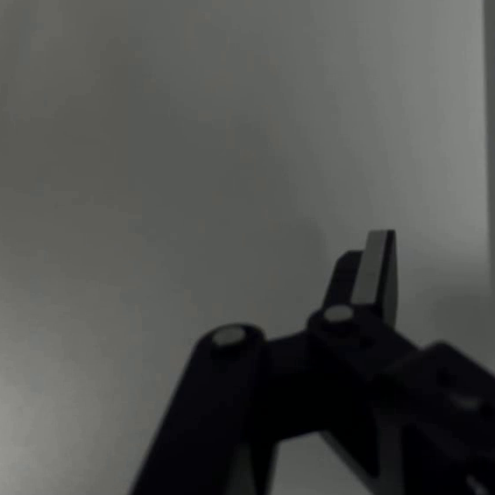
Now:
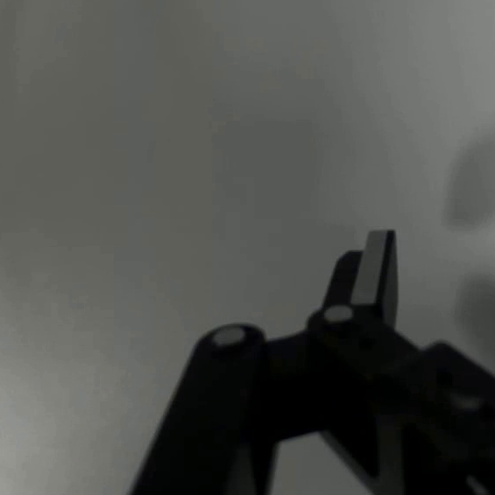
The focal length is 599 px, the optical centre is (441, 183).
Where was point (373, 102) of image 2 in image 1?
[359, 37]
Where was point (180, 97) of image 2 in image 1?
[183, 32]
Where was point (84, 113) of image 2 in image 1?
[94, 46]
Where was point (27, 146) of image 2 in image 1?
[40, 76]
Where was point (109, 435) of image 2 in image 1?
[112, 348]
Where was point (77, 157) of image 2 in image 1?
[87, 86]
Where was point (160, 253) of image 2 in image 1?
[163, 177]
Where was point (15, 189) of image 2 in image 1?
[28, 116]
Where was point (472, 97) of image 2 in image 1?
[449, 34]
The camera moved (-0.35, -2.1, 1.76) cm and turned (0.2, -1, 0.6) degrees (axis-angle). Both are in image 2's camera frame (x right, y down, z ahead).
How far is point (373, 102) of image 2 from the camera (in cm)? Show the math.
Same point in image 1: (359, 37)
Lens distortion: small
Without the rotation = (359, 37) rotated by (-0.2, 1, -0.6) degrees = (368, 40)
Disparity in y = 40 − 102 = -62 px
Pixels from centre = 40 − 183 = -143 px
Depth = (focal length × move down − pixels from centre × move ahead) / disparity = (599 × (-2.1) − (-143) × 1.76) / (-62) = (-1257.9 − (-251.68)) / (-62) = -1006.22 / (-62) = 16.2 cm
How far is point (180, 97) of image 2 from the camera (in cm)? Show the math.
Same point in image 1: (183, 32)
Lens distortion: small
Without the rotation = (183, 32) rotated by (-0.2, 1, -0.6) degrees = (194, 38)
Disparity in y = 38 − 97 = -59 px
Pixels from centre = 38 − 183 = -145 px
Depth = (focal length × move down − pixels from centre × move ahead) / disparity = (599 × (-2.1) − (-145) × 1.76) / (-59) = (-1257.9 − (-255.2)) / (-59) = -1002.7 / (-59) = 17.0 cm
